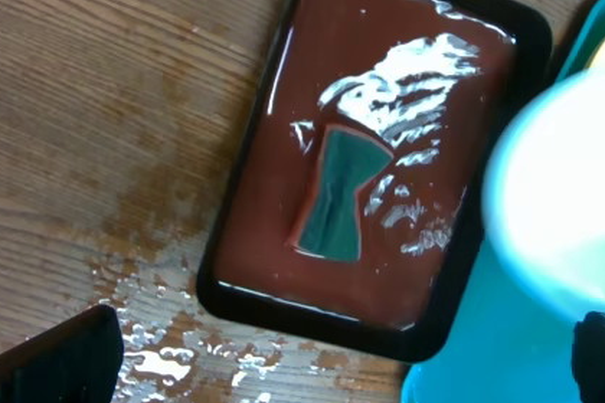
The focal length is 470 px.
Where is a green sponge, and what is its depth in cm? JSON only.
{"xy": [355, 157], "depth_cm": 35.2}
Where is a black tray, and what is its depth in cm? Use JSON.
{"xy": [412, 344], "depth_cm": 37.5}
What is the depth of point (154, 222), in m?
0.336
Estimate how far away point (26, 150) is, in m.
0.315
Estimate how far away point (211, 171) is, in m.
0.339
